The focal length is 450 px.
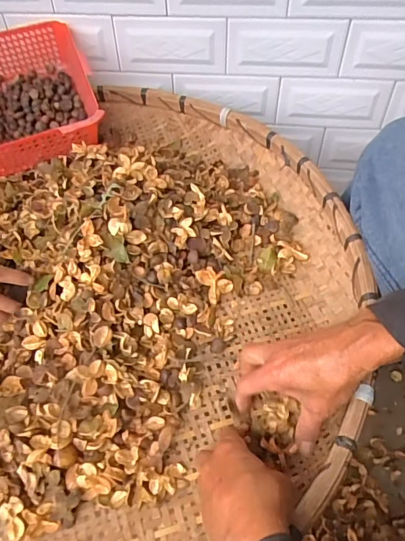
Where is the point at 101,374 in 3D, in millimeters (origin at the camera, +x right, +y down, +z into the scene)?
(-115, 119, 508)

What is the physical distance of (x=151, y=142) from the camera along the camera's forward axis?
84.7 cm

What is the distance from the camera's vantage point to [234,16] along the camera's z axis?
786 mm

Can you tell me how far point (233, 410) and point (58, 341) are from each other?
22.0 centimetres

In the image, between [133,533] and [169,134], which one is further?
[169,134]

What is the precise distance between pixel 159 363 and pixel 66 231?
0.204m

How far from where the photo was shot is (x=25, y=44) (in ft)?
2.728

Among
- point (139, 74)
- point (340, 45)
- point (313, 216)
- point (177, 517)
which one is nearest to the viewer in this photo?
point (177, 517)

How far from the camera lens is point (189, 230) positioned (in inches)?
24.17

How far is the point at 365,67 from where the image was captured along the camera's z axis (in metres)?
0.813

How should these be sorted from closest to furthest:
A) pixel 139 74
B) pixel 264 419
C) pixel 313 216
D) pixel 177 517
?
pixel 177 517
pixel 264 419
pixel 313 216
pixel 139 74

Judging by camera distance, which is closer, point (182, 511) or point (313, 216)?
point (182, 511)

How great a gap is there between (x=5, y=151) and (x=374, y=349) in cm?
58.3

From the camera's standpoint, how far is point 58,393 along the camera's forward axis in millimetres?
482

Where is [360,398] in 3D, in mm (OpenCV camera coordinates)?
(154, 125, 444)

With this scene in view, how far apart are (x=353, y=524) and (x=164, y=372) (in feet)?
1.381

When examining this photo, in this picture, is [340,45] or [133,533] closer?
[133,533]

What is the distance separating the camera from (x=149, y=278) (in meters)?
0.577

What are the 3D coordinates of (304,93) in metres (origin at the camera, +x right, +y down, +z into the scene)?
(0.190, -0.329, 0.862)

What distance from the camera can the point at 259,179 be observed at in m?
0.746

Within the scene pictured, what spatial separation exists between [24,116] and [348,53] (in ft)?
1.853

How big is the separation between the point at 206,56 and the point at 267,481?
0.741 meters

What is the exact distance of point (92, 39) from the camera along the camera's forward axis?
2.789 ft
